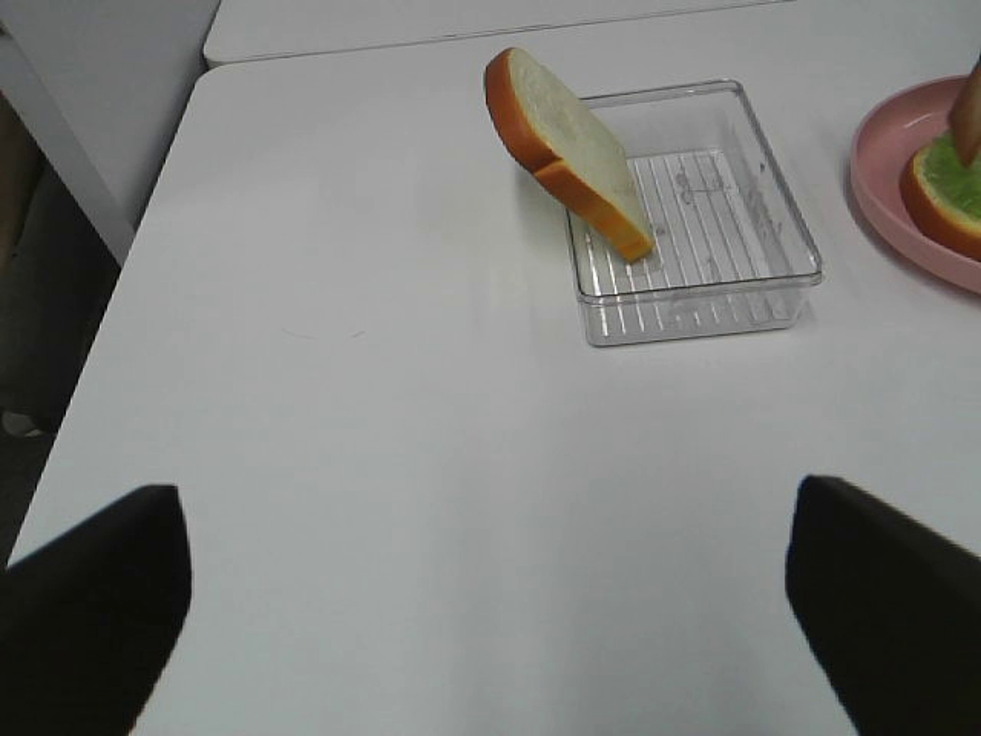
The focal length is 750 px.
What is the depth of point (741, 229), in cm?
49.9
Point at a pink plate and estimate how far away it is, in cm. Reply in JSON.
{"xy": [911, 118], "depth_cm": 53.0}
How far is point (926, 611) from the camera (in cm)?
8.9
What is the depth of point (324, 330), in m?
0.478
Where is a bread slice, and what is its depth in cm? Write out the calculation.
Position in the image: (549, 131)
Endpoints: (486, 68), (652, 234)
Span in pixels = √((652 - 486)² + (234 - 68)²) = 235 px
Real span ≈ 14.4 cm
Depth = focal length · real span / span in pixels = 750 · 14.4 / 235 = 46.0 cm
